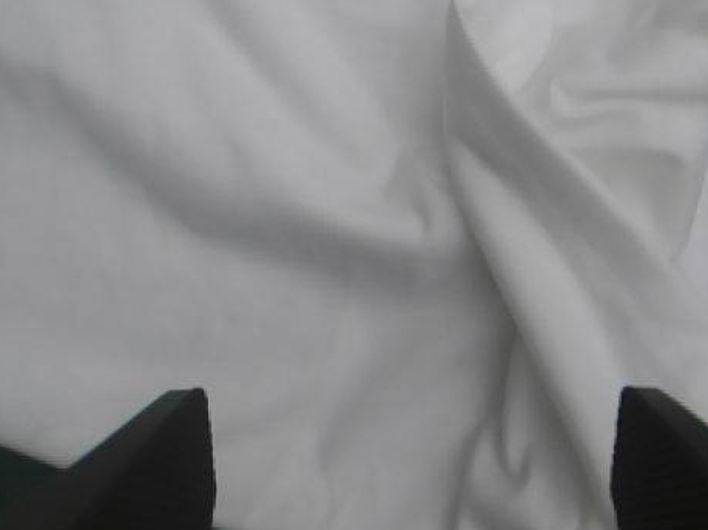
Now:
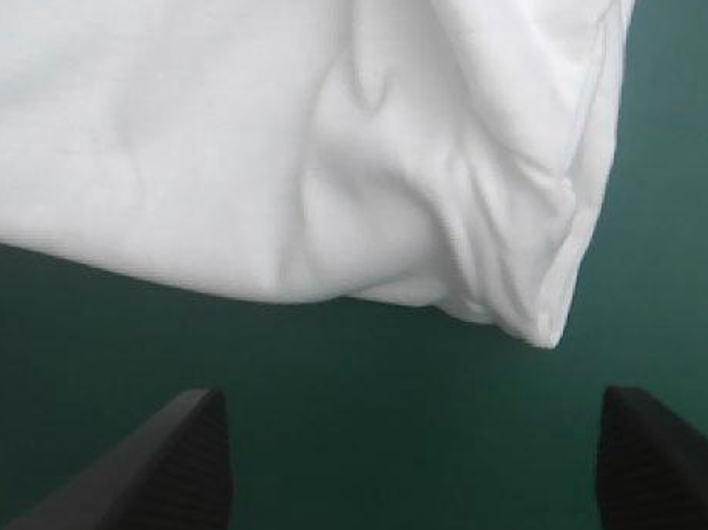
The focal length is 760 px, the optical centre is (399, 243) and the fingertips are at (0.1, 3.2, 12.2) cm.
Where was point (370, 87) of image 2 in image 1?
[514, 460]
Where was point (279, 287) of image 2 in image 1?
out of view
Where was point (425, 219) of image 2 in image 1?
out of view
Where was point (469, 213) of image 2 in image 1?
out of view
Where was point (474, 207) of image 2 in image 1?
out of view
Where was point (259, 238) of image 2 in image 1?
out of view
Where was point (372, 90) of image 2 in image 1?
[515, 462]
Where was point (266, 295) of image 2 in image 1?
out of view
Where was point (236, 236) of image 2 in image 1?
out of view
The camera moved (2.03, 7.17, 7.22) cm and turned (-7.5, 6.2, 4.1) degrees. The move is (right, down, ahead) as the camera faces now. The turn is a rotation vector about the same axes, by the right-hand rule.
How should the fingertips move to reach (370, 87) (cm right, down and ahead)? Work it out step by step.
Match in image 1: (514, 460)
Lens distortion: small
Without the rotation = (514, 460) rotated by (7.5, -6.2, -4.1) degrees = (440, 348)
Parallax in y = 348 − 87 = 261 px
Pixels from centre = 348 − 243 = 105 px
Depth = (focal length × move down − pixels from centre × move ahead) / parallax = (760 × 7.17 − 105 × 7.22) / 261 = (5449.2 − 758.1) / 261 = 4691.1 / 261 = 18.0 cm
Right of the camera = (x − centre x) × depth / focal length = (370 − 399) × 18.0 / 760 = -0.7 cm
Down from the camera = (y − centre y) × depth / focal length = (87 − 243) × 18.0 / 760 = -3.7 cm
From the fingertips = (right, down, depth) − fingertips = (-0.7, -3.7, 18.0) − (0.1, 3.2, 12.2) = (-0.8, -6.9, 5.8) cm
Would the fingertips close on that exact spot? no
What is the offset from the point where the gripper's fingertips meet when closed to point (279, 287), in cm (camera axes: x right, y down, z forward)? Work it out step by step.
Match in image 1: out of view, so can't triangulate
Depth ≈ 19.1 cm
Right of the camera = (x − centre x) × depth / focal length = (279 − 399) × 19.1 / 760 = -3.0 cm
Down from the camera = (y − centre y) × depth / focal length = (287 − 243) × 19.1 / 760 = 1.1 cm
From the fingertips = (right, down, depth) − fingertips = (-3.0, 1.1, 19.1) − (0.1, 3.2, 12.2) = (-3.1, -2.1, 6.9) cm
Would the fingertips close on that exact spot? no
